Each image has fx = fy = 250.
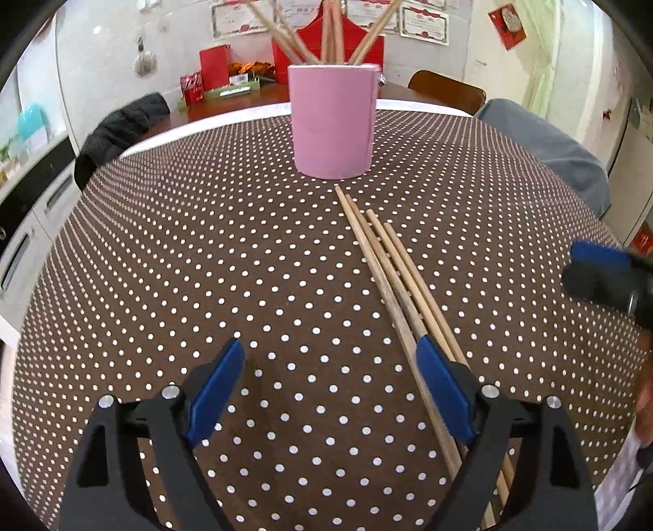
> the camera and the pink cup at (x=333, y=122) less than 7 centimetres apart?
No.
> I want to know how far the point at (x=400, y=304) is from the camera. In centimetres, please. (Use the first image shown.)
14.1
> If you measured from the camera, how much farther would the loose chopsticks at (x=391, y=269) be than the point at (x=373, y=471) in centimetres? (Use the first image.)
6.7
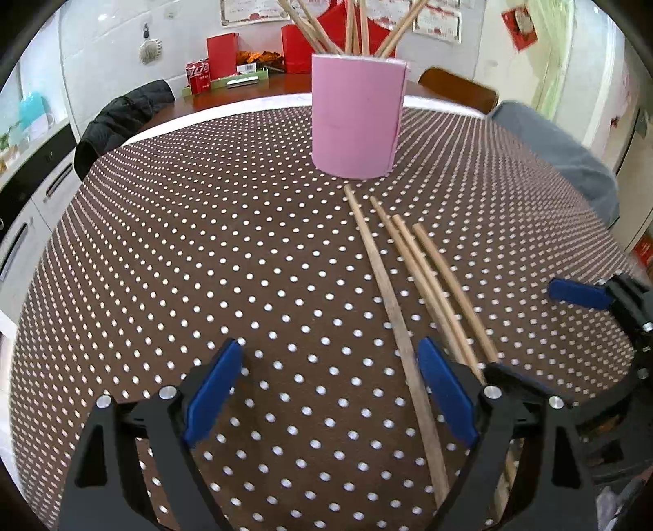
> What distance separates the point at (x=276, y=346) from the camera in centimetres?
12.0
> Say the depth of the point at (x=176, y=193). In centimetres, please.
19.8
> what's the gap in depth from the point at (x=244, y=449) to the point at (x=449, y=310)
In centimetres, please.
4.1
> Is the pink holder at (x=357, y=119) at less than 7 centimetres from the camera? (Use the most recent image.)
No.
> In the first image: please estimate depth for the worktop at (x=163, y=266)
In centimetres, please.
15.9
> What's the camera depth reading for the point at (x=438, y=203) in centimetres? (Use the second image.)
19.5
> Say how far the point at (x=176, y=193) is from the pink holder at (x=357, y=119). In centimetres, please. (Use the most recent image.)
17.4
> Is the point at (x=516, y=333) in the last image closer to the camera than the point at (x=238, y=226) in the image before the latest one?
Yes.
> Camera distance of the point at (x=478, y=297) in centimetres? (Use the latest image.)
14.0
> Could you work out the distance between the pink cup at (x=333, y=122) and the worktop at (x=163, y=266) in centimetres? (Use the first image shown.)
17.7
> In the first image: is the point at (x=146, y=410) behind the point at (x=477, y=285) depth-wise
No.
